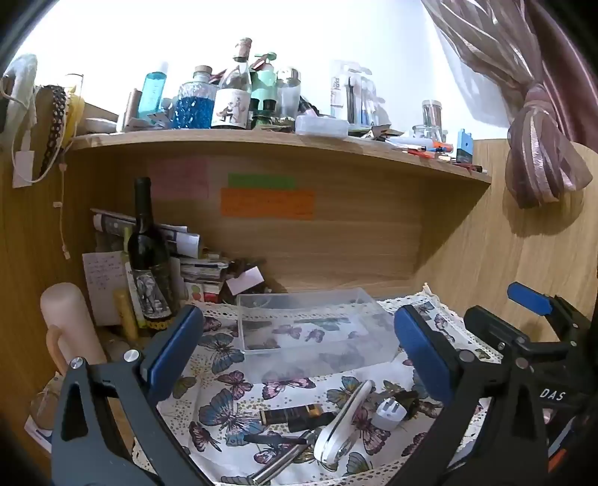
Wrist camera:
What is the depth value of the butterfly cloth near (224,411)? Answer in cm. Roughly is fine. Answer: Approximately 23 cm
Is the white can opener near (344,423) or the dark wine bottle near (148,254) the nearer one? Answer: The white can opener
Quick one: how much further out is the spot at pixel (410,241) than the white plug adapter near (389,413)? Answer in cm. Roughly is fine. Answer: Approximately 37 cm
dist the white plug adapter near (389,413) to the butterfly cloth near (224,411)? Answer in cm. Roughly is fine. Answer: Approximately 21 cm
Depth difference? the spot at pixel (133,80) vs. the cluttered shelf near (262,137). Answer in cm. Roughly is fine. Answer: Approximately 8 cm
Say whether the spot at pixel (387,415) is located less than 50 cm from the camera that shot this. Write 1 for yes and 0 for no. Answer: 1
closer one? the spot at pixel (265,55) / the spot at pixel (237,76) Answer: The spot at pixel (237,76)
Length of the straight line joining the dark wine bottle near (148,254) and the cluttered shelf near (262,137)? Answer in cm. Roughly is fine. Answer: Approximately 23 cm
